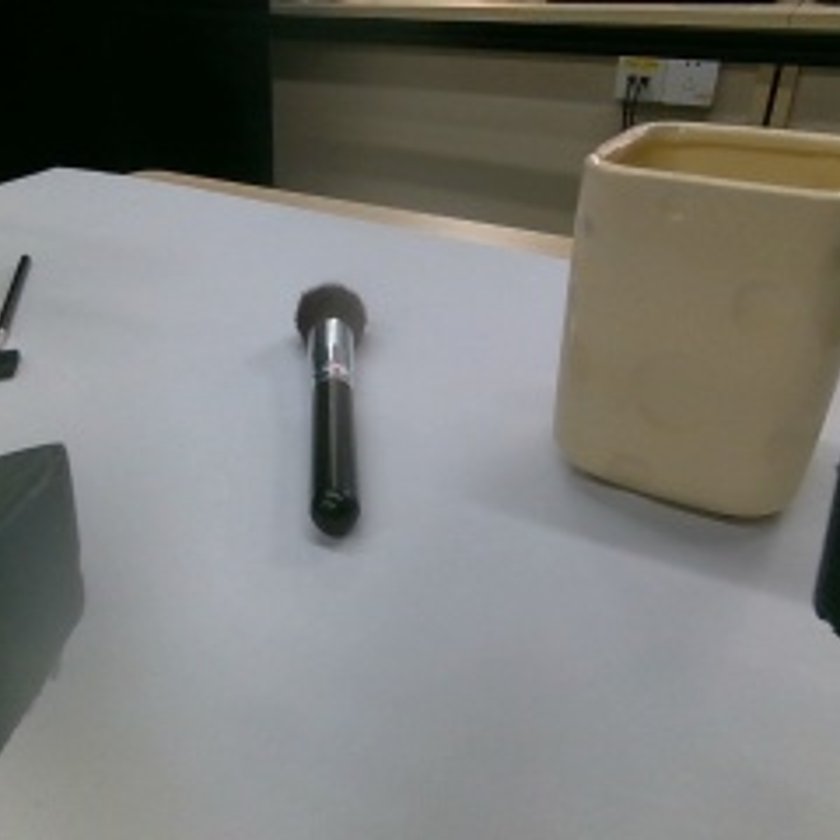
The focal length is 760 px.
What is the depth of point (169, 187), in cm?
61.9
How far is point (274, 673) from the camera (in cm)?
20.0
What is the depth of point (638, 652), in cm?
20.3
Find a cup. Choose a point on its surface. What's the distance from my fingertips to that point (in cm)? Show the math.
Where the fingertips would meet: pixel (436, 462), depth: about 11.2 cm
Cup: pixel (729, 218), depth: about 20.1 cm
Ahead = object depth - fingertip depth = 20.1 - 11.2 = 8.9 cm
Right of the fingertips: about 8.5 cm
Down from the fingertips: about -5.9 cm
Straight-line distance = sqrt(ahead^2 + right^2 + down^2) = sqrt(8.9^2 + 8.5^2 + (-5.9)^2) = 13.6 cm
